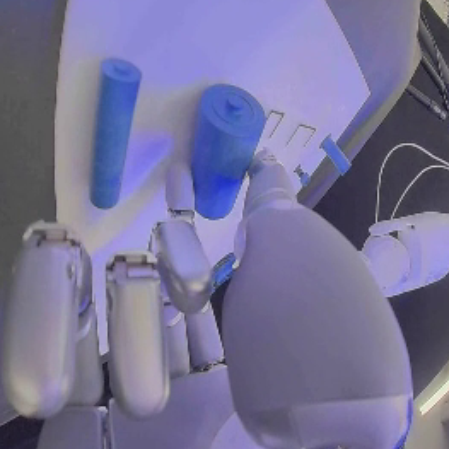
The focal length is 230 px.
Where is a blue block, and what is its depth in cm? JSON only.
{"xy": [120, 79], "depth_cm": 6.1}
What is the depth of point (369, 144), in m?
0.644
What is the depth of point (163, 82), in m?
0.085
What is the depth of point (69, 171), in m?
0.083
